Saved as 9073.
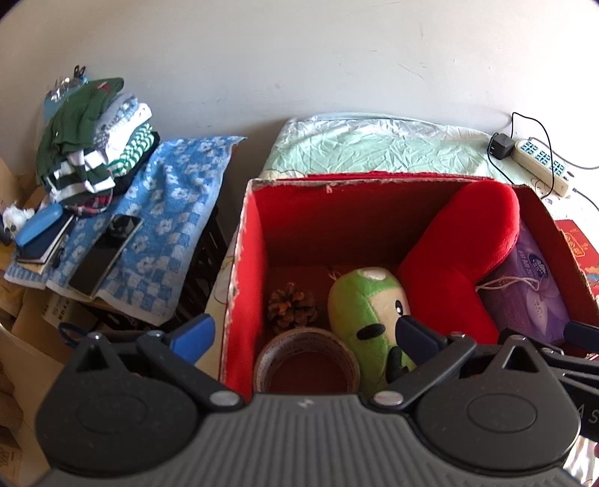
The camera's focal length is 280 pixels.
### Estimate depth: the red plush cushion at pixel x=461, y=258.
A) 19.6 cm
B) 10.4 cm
A

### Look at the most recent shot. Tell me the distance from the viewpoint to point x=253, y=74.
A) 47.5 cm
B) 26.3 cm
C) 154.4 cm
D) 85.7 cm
A

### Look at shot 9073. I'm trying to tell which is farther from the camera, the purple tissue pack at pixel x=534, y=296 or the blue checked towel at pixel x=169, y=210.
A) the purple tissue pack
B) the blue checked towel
B

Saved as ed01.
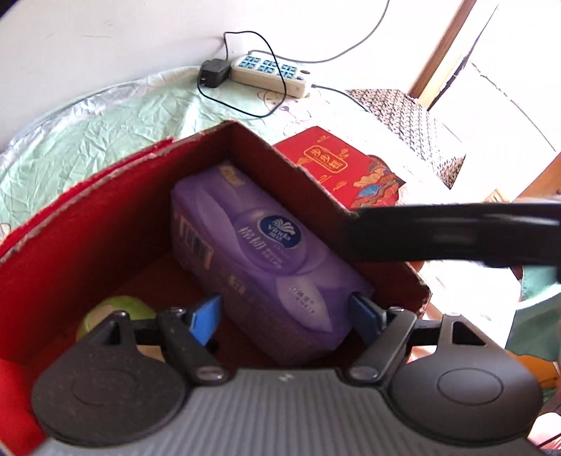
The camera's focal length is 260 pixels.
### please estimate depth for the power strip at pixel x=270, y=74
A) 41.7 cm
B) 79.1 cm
A

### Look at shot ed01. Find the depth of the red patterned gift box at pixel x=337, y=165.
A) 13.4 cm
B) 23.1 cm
B

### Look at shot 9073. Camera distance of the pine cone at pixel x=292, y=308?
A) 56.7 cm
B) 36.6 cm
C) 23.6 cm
C

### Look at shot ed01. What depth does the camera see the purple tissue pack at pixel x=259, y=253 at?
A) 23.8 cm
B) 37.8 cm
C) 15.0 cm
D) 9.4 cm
C

